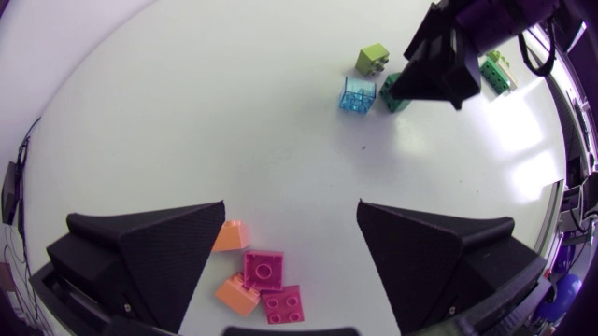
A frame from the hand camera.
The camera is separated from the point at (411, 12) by 276 millimetres.
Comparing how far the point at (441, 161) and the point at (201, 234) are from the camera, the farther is the point at (441, 161).
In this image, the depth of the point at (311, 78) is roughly 228 millimetres.
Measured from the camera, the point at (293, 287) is 159 millimetres away.
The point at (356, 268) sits 167 millimetres from the camera.
